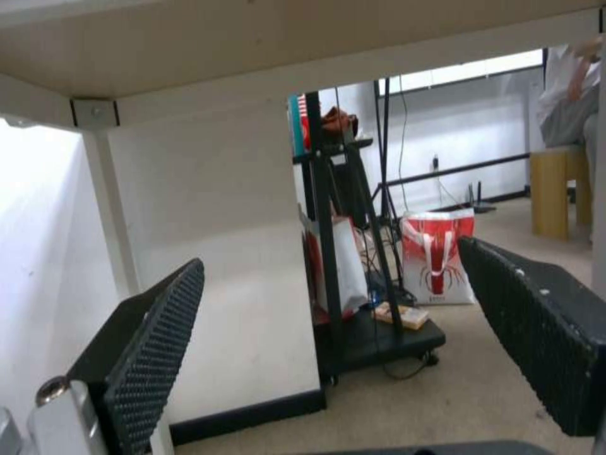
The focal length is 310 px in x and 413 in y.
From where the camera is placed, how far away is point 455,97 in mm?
2922

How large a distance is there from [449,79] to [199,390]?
8.596 feet

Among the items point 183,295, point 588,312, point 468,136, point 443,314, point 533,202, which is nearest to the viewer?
point 588,312

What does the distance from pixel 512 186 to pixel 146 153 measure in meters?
3.36

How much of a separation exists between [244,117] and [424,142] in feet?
8.41

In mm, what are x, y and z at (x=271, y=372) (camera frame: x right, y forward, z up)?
(-97, 882, -300)

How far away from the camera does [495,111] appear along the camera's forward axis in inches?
117.00

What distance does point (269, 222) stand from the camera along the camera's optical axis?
2.721 ft

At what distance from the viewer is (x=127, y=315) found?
86 millimetres

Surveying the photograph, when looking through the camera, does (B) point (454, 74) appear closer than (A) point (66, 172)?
No

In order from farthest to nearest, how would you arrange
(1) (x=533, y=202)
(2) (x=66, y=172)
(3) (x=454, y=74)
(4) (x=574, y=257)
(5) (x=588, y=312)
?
(3) (x=454, y=74)
(1) (x=533, y=202)
(4) (x=574, y=257)
(2) (x=66, y=172)
(5) (x=588, y=312)

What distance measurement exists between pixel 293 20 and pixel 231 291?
1.845ft

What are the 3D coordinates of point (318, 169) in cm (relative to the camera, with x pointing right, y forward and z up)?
(3.9, 94.6, 14.7)

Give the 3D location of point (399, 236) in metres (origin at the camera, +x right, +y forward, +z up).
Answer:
(0.513, 1.694, -0.012)

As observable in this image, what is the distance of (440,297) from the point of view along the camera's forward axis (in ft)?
4.39

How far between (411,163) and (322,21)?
8.883 ft

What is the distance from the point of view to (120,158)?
0.77m

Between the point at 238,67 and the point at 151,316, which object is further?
the point at 238,67

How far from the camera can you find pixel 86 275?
805mm

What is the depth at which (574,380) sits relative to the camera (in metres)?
0.07

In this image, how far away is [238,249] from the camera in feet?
2.72

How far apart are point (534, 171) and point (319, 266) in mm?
1661

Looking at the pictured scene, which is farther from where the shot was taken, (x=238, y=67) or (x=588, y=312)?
(x=238, y=67)
